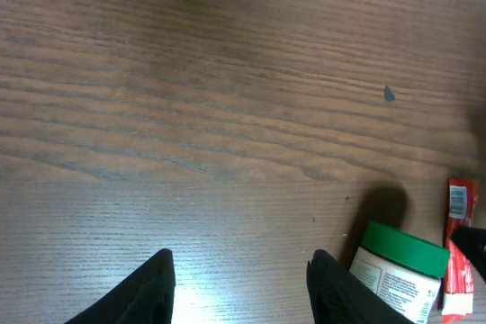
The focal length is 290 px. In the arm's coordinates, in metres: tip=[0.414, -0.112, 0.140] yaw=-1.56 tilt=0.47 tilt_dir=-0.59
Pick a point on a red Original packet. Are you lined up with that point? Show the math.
Red Original packet: at (463, 187)
Where the gripper would land: (187, 189)
Gap right in the picture ≈ 0.287 m
Gap up in the picture ≈ -0.007 m
Picture right, in the arm's axes = (cos(yaw), sin(yaw)) = (cos(-1.56), sin(-1.56)) = (0.011, -1.000)
Picture up, in the arm's axes = (-sin(yaw), cos(yaw)) = (1.000, 0.011)
Move = gap right × picture right + gap up × picture up = 0.287 × (0.011, -1.000) + (-0.007) × (1.000, 0.011) = (-0.004, -0.287) m
New position = tip + move = (0.414, -0.112) + (-0.004, -0.287) = (0.410, -0.399) m
Length of the move = √((-0.004)² + (-0.287)²) = 0.287 m
Lined up (within 0.02 m)? 0.287 ≥ 0.02, so no
